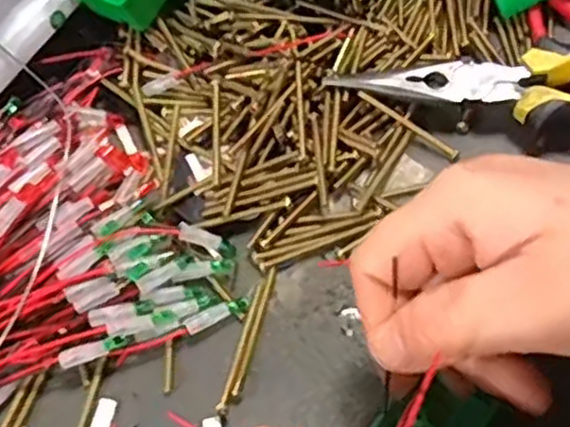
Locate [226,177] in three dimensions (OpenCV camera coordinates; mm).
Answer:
(-27, -18, 342)

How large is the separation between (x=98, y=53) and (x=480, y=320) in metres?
0.27

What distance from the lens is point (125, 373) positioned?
1.034 feet

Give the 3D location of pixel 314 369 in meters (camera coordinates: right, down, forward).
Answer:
(0.013, 0.064, 0.300)

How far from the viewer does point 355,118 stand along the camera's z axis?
352mm

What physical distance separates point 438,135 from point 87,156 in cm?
16.7

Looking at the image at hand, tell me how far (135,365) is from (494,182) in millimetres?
181

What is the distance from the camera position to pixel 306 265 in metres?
0.32

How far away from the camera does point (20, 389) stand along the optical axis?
314 mm

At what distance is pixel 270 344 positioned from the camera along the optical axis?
0.31 metres

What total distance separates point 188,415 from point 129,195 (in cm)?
10.9

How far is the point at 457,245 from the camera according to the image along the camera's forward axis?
21.0 cm

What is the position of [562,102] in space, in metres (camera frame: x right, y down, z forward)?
(0.128, -0.051, 0.316)

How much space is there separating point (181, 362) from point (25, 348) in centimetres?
6.5

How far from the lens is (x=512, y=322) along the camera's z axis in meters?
0.19

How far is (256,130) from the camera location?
34.5 centimetres

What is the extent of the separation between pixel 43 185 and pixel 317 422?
0.16m

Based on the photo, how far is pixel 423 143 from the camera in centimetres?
34.5
